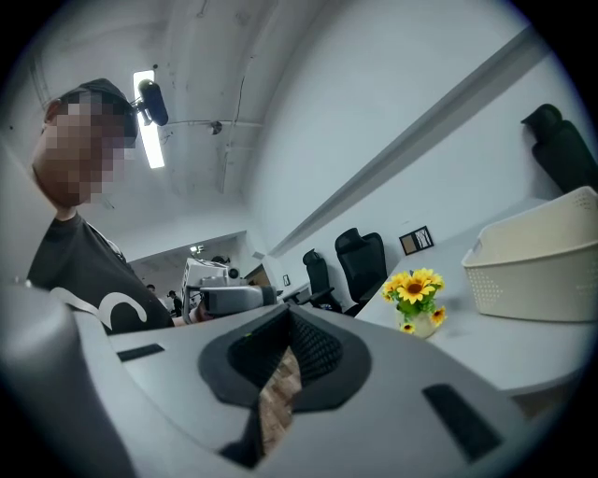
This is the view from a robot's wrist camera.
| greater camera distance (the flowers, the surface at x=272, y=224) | the surface at x=272, y=224 |
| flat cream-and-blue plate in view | no |
